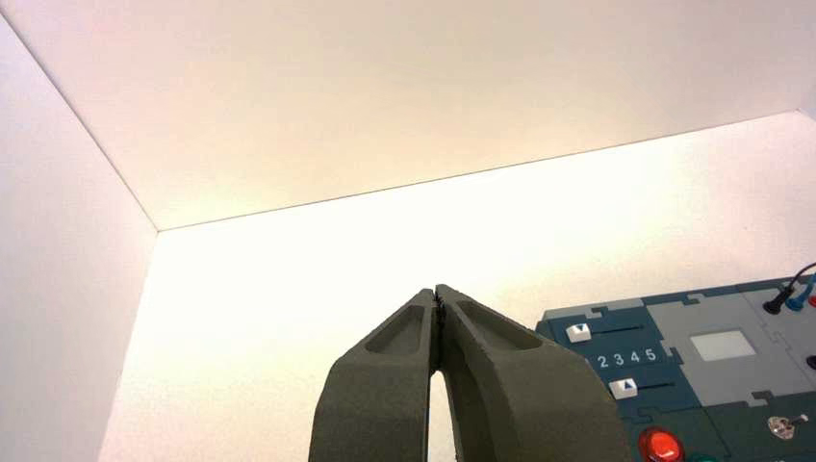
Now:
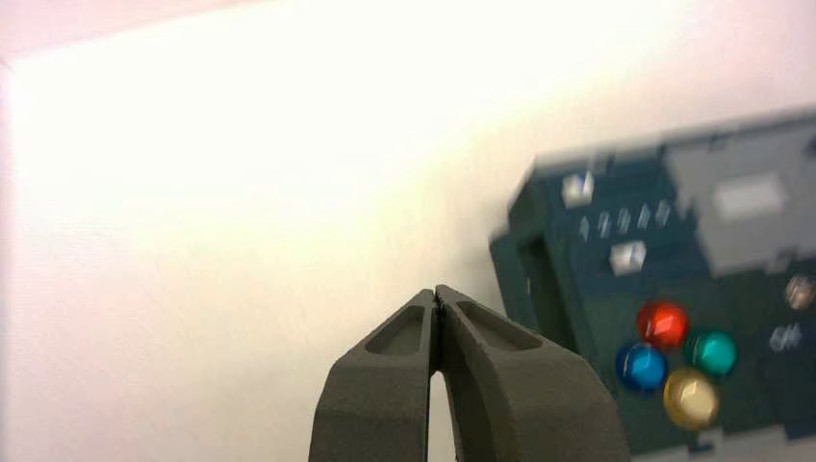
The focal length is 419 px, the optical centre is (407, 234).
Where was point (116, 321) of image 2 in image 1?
[195, 438]
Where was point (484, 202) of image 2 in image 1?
hidden
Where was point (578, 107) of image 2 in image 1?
[582, 276]
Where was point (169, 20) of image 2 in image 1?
[273, 209]
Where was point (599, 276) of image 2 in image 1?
hidden
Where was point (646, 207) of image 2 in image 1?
[635, 354]
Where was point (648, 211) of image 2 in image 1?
[637, 357]
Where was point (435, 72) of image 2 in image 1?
[466, 249]
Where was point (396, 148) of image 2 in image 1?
hidden
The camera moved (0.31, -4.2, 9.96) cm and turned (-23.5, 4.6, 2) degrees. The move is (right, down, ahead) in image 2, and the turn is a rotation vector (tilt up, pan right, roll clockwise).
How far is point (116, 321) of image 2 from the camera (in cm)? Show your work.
Match in image 1: (195, 438)
Lens distortion: small
Without the rotation = (195, 438) rotated by (23.5, -4.6, -2) degrees = (180, 263)
Disparity in x = 180 − 116 = 64 px
Pixels from centre = 180 − 407 = -227 px
Depth = (focal length × move right − pixels from centre × move ahead) ÷ disparity = (419 × 0.31 − (-227) × 9.96) ÷ 64 = (129.89 − (-2260.92)) ÷ 64 = 2390.81 ÷ 64 = 37.4 cm
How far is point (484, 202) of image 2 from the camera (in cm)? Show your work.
Match in image 1: hidden, so can't triangulate
Depth ≈ 39.4 cm
